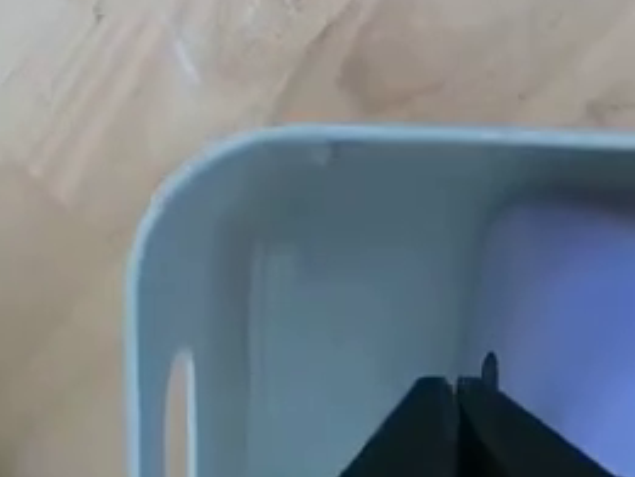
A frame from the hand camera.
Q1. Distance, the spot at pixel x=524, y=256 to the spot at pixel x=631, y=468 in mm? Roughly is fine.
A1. 46 millimetres.

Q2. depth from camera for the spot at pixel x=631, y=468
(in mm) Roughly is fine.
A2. 111 millimetres.

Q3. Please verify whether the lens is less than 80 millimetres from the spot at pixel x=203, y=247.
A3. No.

